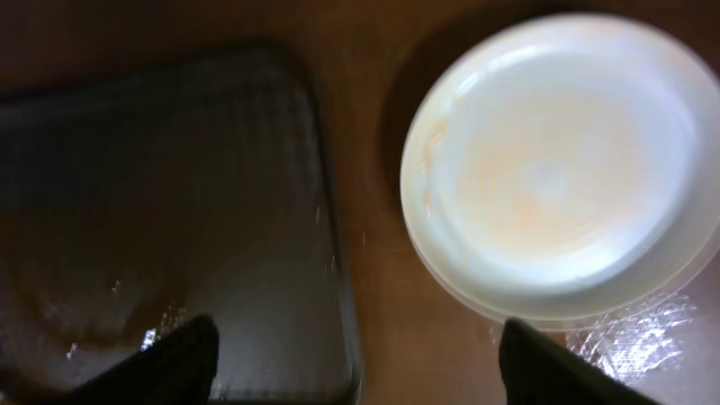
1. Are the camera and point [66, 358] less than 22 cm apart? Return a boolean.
False
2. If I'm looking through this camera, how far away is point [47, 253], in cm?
Depth: 36.8 cm.
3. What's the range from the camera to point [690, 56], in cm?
Looks like 20.7 cm.
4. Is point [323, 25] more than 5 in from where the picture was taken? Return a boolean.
True
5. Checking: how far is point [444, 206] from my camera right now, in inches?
Depth: 10.5 in.
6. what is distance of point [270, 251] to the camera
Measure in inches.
12.3 in from the camera.
